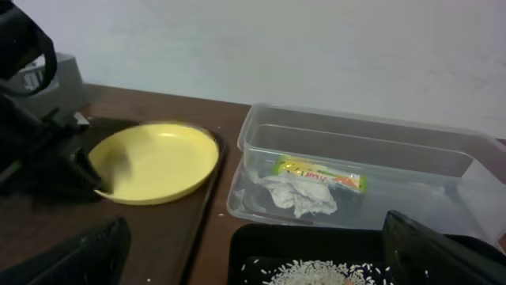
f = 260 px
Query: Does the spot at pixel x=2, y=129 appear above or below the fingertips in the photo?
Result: Above.
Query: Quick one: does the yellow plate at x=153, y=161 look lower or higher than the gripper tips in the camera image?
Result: Higher.
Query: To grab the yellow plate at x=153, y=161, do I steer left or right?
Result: Left.
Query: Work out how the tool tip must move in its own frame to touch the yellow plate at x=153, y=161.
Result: 15.1 centimetres left / 12.1 centimetres down / 27.2 centimetres forward.
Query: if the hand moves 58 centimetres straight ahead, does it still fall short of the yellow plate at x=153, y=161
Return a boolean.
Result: False
